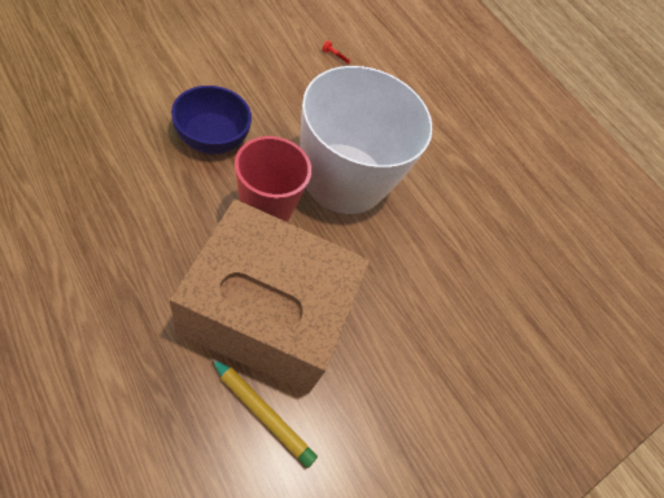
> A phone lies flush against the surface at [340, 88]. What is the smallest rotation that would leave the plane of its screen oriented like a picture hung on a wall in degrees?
Around 6°
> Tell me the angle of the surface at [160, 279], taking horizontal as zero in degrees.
Around 0°
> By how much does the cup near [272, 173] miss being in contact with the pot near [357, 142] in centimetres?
Around 1.0 centimetres
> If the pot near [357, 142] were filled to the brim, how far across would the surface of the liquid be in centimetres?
Around 12.3 centimetres
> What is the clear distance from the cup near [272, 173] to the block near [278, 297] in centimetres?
Around 0.8 centimetres
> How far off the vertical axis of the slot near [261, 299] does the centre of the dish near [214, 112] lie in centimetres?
Around 23.2 centimetres
